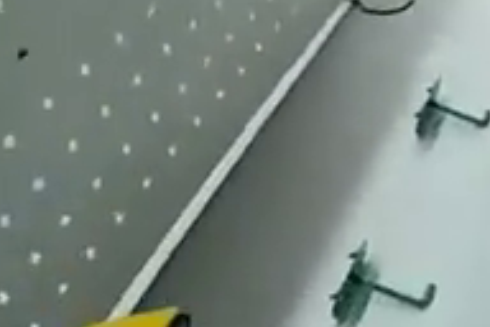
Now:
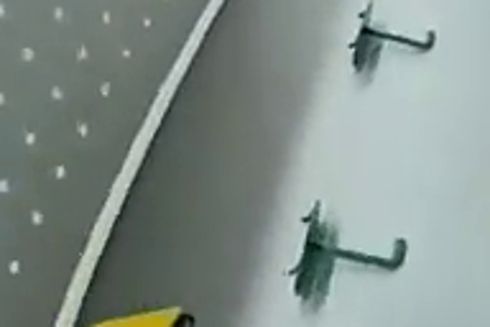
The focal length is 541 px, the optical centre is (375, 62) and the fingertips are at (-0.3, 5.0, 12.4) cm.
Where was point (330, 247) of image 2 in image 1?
[370, 282]
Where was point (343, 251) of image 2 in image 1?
[381, 287]
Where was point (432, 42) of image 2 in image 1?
[489, 120]
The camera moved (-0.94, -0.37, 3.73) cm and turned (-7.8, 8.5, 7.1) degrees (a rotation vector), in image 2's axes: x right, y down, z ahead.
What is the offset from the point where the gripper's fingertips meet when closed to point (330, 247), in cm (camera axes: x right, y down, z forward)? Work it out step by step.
Same point in image 1: (370, 282)
Lens distortion: too large to triangulate
Depth by eye ≈ 22.6 cm
Right of the camera ≈ -2.0 cm
Down from the camera ≈ 8.1 cm
From the fingertips = (right, down, depth) - fingertips = (-2.0, 8.1, 22.6) - (-0.3, 5.0, 12.4) = (-1.7, 3.1, 10.2) cm
Between the fingers? no
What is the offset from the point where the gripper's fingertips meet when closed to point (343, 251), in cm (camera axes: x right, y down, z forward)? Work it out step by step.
Same point in image 1: (381, 287)
Lens distortion: too large to triangulate
Depth by eye ≈ 22.3 cm
Right of the camera ≈ -1.4 cm
Down from the camera ≈ 8.1 cm
From the fingertips = (right, down, depth) - fingertips = (-1.4, 8.1, 22.3) - (-0.3, 5.0, 12.4) = (-1.1, 3.1, 9.9) cm
Between the fingers? no
